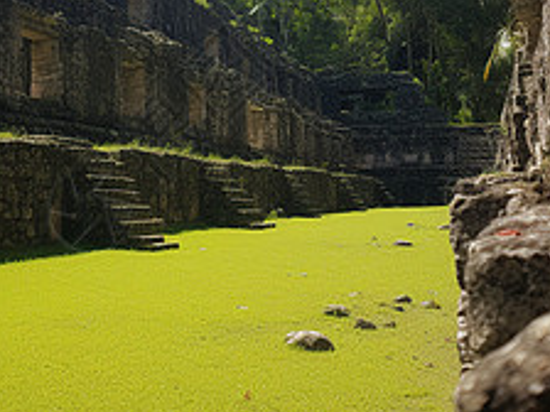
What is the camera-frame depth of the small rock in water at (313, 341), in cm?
421.9
